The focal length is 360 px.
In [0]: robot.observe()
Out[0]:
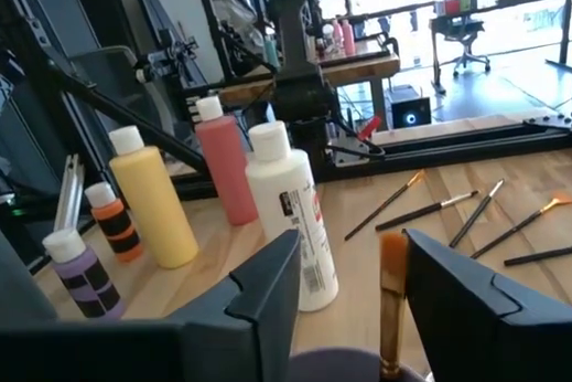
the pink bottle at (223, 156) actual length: 7 inches
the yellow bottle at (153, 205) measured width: 2 inches
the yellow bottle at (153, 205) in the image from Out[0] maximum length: 7 inches
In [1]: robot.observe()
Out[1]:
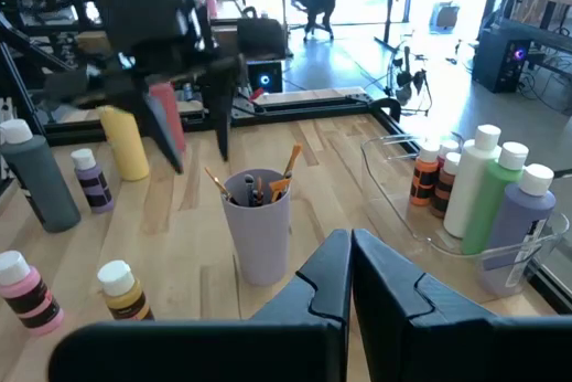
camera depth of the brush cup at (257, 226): 15 inches
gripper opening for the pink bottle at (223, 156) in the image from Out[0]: 2 inches
